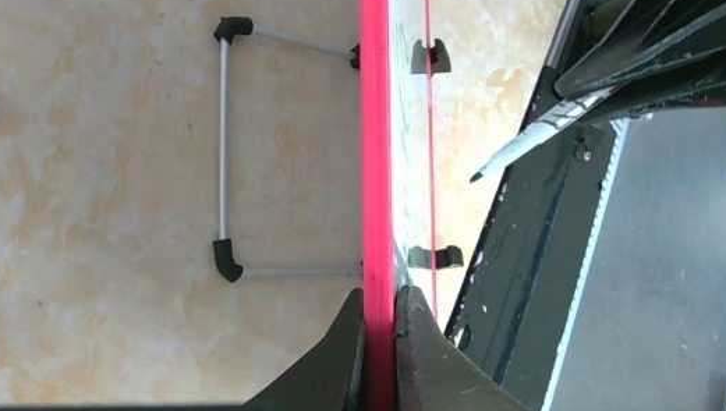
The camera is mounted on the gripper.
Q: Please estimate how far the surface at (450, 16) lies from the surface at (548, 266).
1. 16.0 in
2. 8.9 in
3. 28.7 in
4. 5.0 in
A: 2
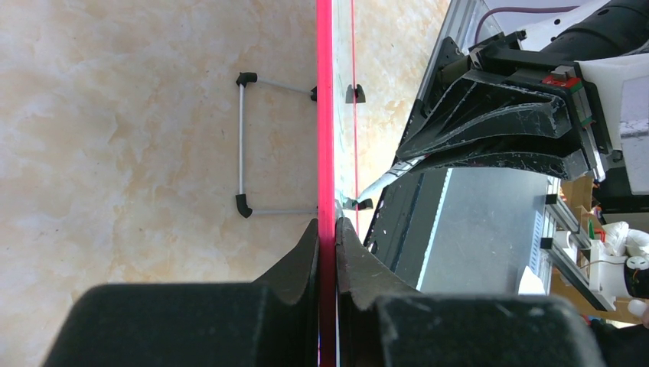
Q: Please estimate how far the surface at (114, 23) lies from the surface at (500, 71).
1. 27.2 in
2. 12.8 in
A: 2
